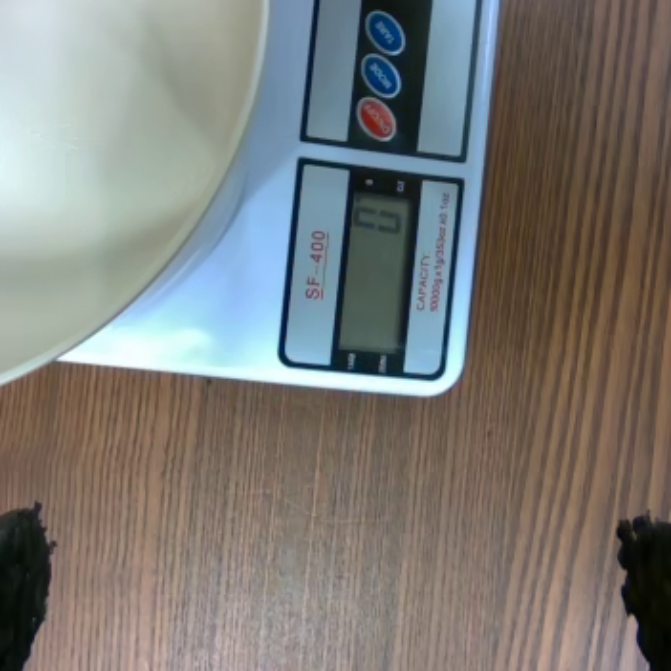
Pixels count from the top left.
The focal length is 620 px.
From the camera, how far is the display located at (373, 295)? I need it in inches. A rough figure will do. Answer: 8 inches
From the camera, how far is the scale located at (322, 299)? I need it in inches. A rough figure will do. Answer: 8 inches
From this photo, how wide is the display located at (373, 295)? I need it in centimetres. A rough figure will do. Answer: 2 centimetres
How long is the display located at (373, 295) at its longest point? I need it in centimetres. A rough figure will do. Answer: 5 centimetres
